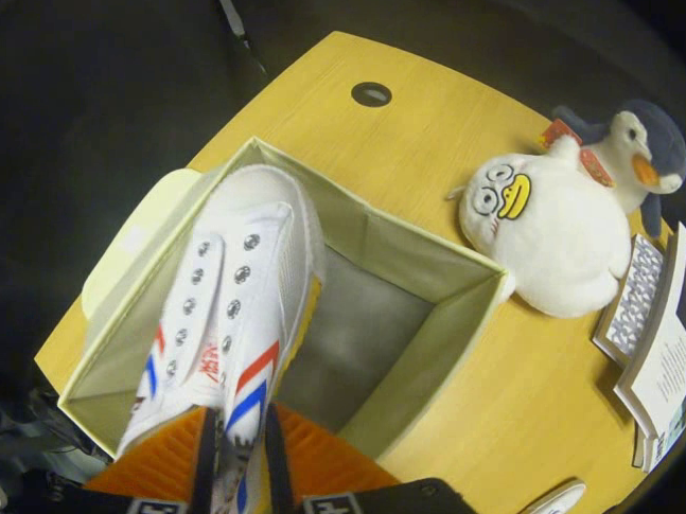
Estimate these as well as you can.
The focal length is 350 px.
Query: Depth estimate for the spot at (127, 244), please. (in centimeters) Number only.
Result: 40.5
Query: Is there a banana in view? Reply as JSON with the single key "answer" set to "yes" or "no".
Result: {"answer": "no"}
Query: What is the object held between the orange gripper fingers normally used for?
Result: Wearing on a foot
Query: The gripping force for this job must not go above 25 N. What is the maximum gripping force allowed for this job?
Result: The maximum gripping force allowed is 25 N.
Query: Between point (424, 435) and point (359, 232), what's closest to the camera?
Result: point (359, 232)
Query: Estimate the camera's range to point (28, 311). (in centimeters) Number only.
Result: 63.5
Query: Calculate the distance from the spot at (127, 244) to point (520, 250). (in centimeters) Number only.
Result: 46.6
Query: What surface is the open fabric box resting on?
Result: A light wooden table
